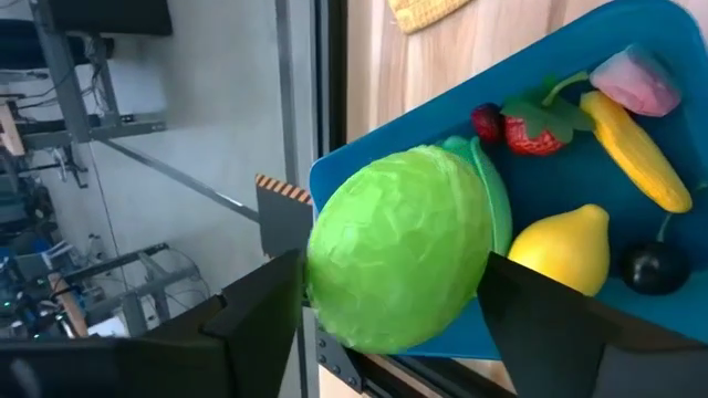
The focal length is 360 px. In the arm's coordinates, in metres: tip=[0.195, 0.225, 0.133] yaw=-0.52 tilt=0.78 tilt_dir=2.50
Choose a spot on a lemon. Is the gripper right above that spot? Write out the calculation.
Lemon: pixel (562, 253)
Spot straight below the gripper: (390, 265)
Offset right in the picture ≈ 0.026 m
Offset up in the picture ≈ -0.015 m, after correcting for the viewing angle (in raw pixels, the point is above the landing spot)
Picture right, in the arm's axes = (cos(yaw), sin(yaw)) = (cos(-0.52), sin(-0.52)) = (0.868, -0.497)
Picture up, in the arm's axes = (-sin(yaw), cos(yaw)) = (0.497, 0.868)
Move = offset right · picture right + offset up · picture up = 0.026 · (0.868, -0.497) + (-0.015) · (0.497, 0.868) = (0.015, -0.026) m
New position = tip + move = (0.195, 0.225) + (0.015, -0.026) = (0.210, 0.199) m
Distance to move = √(0.015² + (-0.026)²) = 0.030 m
Lined up (within 0.02 m)? 0.030 ≥ 0.02, so no
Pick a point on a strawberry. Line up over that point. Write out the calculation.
Strawberry: pixel (531, 126)
Spot straight below the gripper: (390, 265)
Offset right in the picture ≈ 0.004 m
Offset up in the picture ≈ 0.038 m
Picture right, in the arm's axes = (cos(yaw), sin(yaw)) = (cos(-0.52), sin(-0.52)) = (0.868, -0.497)
Picture up, in the arm's axes = (-sin(yaw), cos(yaw)) = (0.497, 0.868)
Move = offset right · picture right + offset up · picture up = 0.004 · (0.868, -0.497) + 0.038 · (0.497, 0.868) = (0.022, 0.031) m
New position = tip + move = (0.195, 0.225) + (0.022, 0.031) = (0.217, 0.256) m
Distance to move = √(0.022² + 0.031²) = 0.038 m
Lined up already (within 0.02 m)? 0.038 ≥ 0.02, so no
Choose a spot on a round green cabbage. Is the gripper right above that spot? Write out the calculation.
Round green cabbage: pixel (399, 263)
Spot straight below the gripper: (390, 265)
Offset right in the picture ≈ 0.018 m
Offset up in the picture ≈ 0.013 m
Picture right, in the arm's axes = (cos(yaw), sin(yaw)) = (cos(-0.52), sin(-0.52)) = (0.868, -0.497)
Picture up, in the arm's axes = (-sin(yaw), cos(yaw)) = (0.497, 0.868)
Move = offset right · picture right + offset up · picture up = 0.018 · (0.868, -0.497) + 0.013 · (0.497, 0.868) = (0.022, 0.002) m
New position = tip + move = (0.195, 0.225) + (0.022, 0.002) = (0.217, 0.227) m
Distance to move = √(0.022² + 0.002²) = 0.022 m
Lined up (within 0.02 m)? 0.022 ≥ 0.02, so no
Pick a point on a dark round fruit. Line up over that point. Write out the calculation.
Dark round fruit: pixel (653, 266)
Spot straight below the gripper: (390, 265)
Offset right in the picture ≈ 0.056 m
Offset up in the picture ≈ -0.020 m
Picture right, in the arm's axes = (cos(yaw), sin(yaw)) = (cos(-0.52), sin(-0.52)) = (0.868, -0.497)
Picture up, in the arm's axes = (-sin(yaw), cos(yaw)) = (0.497, 0.868)
Move = offset right · picture right + offset up · picture up = 0.056 · (0.868, -0.497) + (-0.020) · (0.497, 0.868) = (0.039, -0.045) m
New position = tip + move = (0.195, 0.225) + (0.039, -0.045) = (0.234, 0.180) m
Distance to move = √(0.039² + (-0.045)²) = 0.060 m
Lined up already (within 0.02 m)? 0.060 ≥ 0.02, so no
